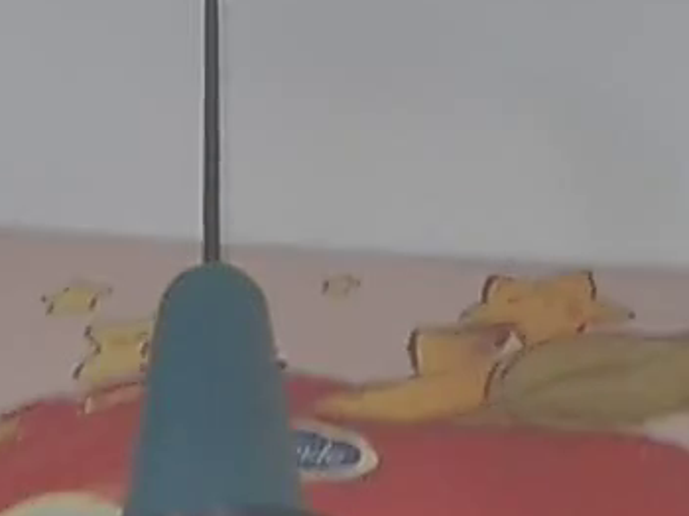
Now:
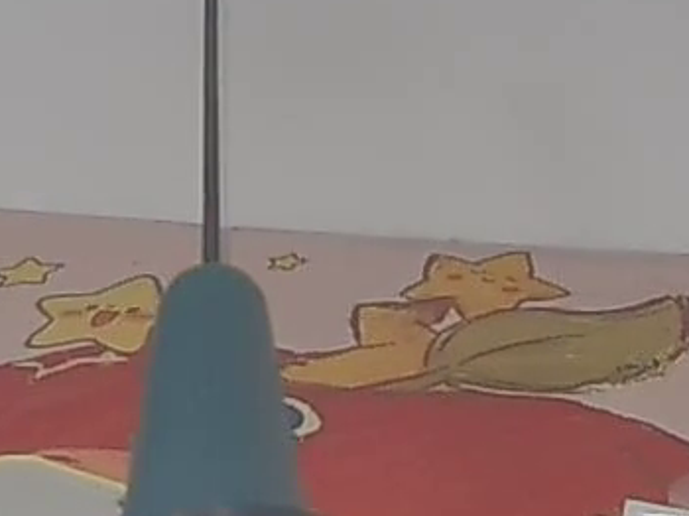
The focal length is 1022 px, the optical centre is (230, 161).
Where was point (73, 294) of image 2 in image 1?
[121, 322]
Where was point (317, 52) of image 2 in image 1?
[368, 68]
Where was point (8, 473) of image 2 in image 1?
[56, 513]
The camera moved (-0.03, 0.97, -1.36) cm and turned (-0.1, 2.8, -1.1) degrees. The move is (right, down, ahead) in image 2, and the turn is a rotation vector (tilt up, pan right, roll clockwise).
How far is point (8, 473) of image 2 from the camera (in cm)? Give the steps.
Same point in image 1: (56, 513)
Lens distortion: too large to triangulate
Depth ≈ 35.9 cm
